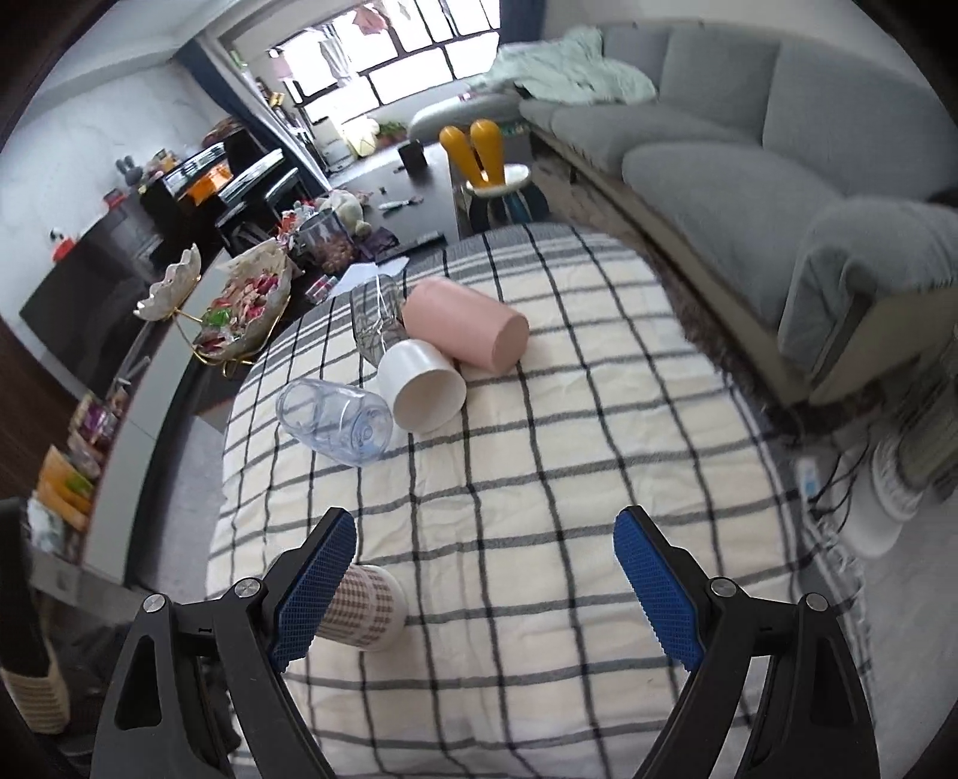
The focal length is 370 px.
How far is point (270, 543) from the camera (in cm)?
31.2
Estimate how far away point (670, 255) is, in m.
0.838
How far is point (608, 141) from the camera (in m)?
0.875
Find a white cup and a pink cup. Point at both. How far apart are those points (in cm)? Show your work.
White cup: pixel (423, 390), depth ≈ 29.9 cm
Pink cup: pixel (464, 330), depth ≈ 31.5 cm
Gap in the image plane ≈ 6.3 cm
Depth gap = 31.5 − 29.9 = 1.6 cm
Distance = √(gap in the image plane² + depth gap²) = √(6.3² + 1.6²) = 6.5 cm
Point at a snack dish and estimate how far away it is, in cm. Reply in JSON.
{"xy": [240, 312], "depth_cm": 63.7}
